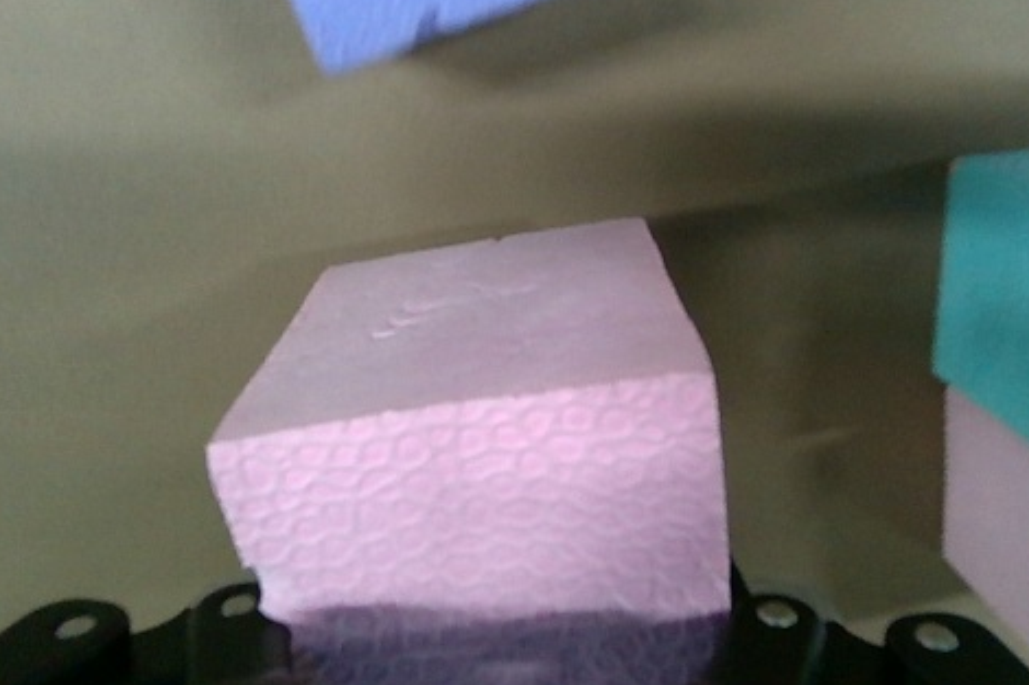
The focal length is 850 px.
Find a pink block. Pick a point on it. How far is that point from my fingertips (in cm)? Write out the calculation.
Where the fingertips would meet: pixel (525, 555), depth ≈ 16.4 cm
Pink block: pixel (476, 427), depth ≈ 9.5 cm
Ahead = object depth - fingertip depth = 9.5 - 16.4 = -6.9 cm
Right of the fingertips ≈ -0.1 cm
Down from the fingertips ≈ -4.1 cm
Straight-line distance = sqrt(ahead^2 + right^2 + down^2) = sqrt((-6.9)^2 + (-0.1)^2 + (-4.1)^2) = 8.0 cm
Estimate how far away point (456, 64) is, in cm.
19.0
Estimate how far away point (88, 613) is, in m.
0.109
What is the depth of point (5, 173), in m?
0.180
